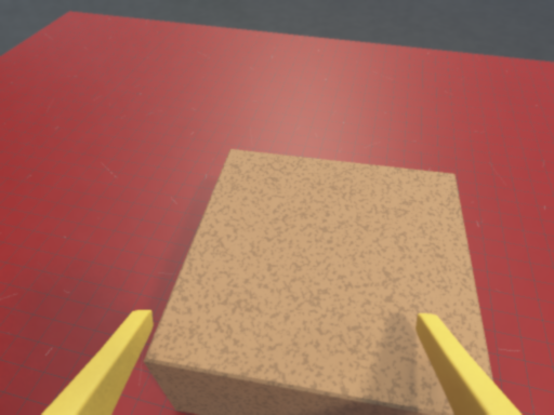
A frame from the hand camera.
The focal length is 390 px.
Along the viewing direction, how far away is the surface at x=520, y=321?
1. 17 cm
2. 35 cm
1

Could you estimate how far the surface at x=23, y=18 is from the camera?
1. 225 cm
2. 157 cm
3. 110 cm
1

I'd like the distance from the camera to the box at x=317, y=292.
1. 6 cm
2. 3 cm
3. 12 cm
3

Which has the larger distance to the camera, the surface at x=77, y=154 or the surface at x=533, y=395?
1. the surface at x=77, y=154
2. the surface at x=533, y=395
1

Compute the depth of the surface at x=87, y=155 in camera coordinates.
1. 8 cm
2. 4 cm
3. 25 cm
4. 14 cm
3

